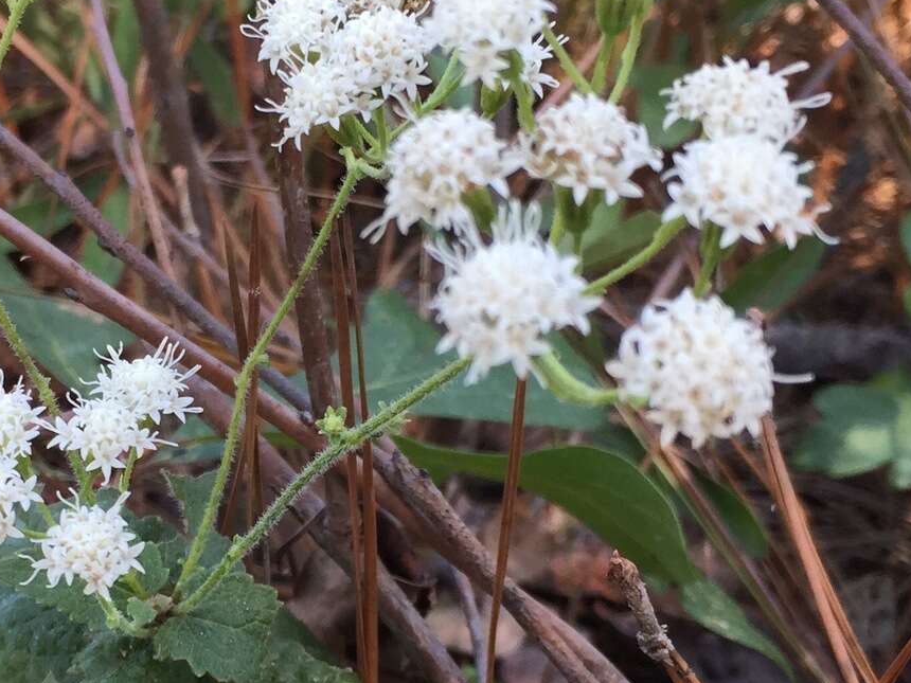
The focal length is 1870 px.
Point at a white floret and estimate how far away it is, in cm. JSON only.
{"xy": [508, 293], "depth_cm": 12.0}
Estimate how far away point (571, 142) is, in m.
0.126
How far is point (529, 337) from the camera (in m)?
0.120
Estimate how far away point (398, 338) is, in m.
0.221
